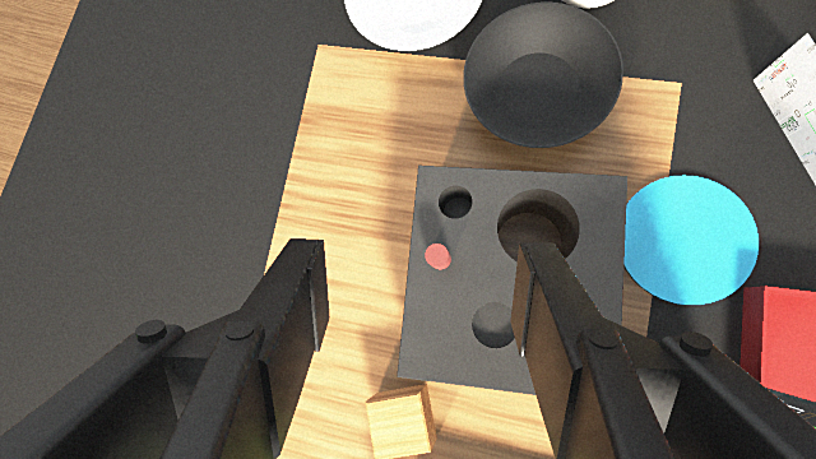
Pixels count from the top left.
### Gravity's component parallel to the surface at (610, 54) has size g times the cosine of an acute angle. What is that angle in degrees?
29°

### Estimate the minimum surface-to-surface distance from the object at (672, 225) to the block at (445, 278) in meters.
0.012 metres

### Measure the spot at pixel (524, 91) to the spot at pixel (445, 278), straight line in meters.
0.163 metres

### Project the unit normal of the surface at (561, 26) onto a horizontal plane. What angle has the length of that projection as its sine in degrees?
51°

